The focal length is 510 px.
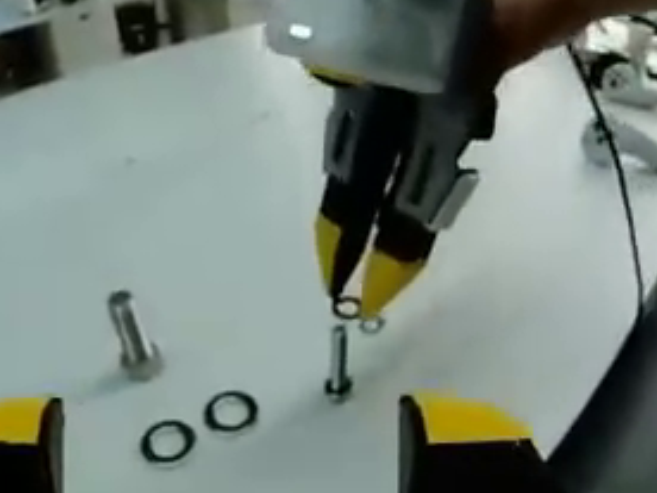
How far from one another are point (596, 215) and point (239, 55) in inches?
33.21

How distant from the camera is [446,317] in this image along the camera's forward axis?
381 mm

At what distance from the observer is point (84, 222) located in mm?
504

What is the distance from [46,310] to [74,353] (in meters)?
0.068

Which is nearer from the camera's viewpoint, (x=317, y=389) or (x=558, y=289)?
(x=317, y=389)

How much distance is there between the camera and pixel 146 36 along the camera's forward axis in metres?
3.677

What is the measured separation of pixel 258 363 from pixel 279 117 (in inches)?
18.38

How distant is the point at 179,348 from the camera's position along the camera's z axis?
1.180 ft

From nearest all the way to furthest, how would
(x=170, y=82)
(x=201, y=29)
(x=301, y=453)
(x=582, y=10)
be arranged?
(x=582, y=10) < (x=301, y=453) < (x=170, y=82) < (x=201, y=29)

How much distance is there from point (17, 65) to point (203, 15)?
166.1 centimetres

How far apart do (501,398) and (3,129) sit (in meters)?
0.899

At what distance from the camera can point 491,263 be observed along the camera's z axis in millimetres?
431

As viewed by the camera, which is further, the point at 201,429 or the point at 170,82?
the point at 170,82

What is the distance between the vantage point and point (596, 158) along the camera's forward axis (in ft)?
1.862

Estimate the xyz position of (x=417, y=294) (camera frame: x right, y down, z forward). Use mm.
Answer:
(73, 39, 404)

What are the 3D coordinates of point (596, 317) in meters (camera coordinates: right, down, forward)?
(0.219, 0.063, 0.365)

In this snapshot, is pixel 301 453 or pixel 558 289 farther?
pixel 558 289

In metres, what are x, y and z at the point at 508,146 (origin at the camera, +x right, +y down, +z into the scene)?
(0.237, -0.121, 0.617)

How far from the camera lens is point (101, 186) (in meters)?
0.570

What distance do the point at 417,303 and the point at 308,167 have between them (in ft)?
0.838

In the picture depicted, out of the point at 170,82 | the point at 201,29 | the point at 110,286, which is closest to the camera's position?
the point at 110,286

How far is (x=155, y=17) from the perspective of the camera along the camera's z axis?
369.0 centimetres

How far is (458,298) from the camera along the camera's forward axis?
15.64 inches
